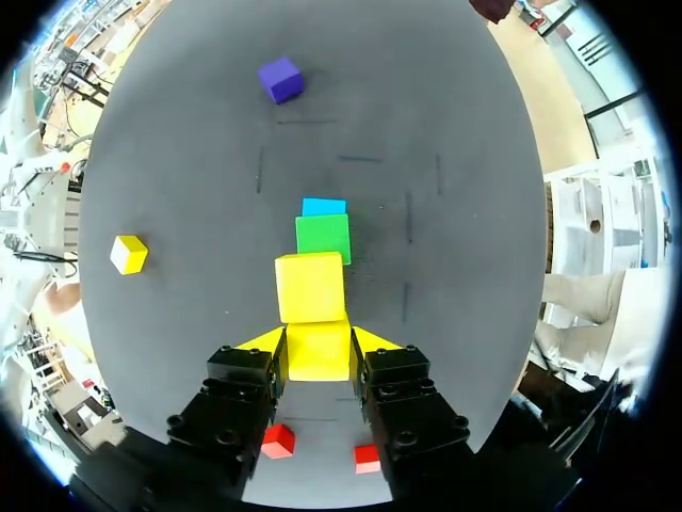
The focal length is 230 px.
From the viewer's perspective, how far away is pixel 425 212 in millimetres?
186

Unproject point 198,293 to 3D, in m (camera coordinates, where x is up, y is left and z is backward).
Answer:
(-0.044, 0.122, -0.189)

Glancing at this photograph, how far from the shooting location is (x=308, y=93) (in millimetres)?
181

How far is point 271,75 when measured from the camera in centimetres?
15.1

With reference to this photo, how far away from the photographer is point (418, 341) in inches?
7.51

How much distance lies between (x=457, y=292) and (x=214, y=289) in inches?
9.06

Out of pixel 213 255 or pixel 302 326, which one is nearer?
pixel 302 326

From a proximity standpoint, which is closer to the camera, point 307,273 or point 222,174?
point 307,273

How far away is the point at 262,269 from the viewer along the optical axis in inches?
7.38

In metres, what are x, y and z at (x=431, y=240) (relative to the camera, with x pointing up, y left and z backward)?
(0.007, -0.094, -0.187)

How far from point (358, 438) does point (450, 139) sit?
350mm

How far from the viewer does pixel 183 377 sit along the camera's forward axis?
193 millimetres

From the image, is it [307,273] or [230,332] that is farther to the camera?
[230,332]

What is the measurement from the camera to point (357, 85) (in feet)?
0.591

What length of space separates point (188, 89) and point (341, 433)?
1.460ft

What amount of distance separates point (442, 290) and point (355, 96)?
0.203 meters

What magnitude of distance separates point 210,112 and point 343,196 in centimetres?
16.8

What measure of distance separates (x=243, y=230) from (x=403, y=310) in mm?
158

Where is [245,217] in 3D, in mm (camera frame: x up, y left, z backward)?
(27, 70, -186)

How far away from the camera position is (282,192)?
185 mm

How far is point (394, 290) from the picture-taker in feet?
0.619
